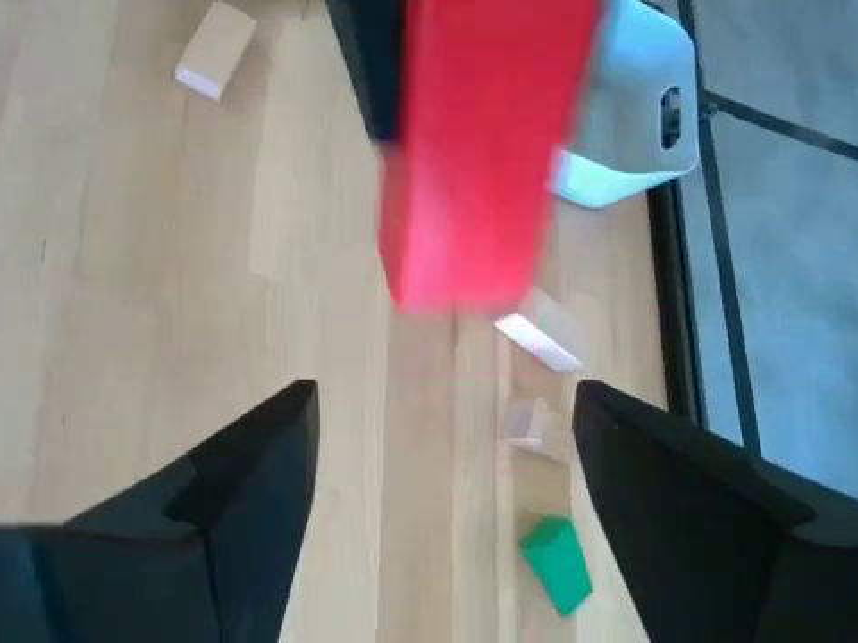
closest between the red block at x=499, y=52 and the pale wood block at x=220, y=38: red block
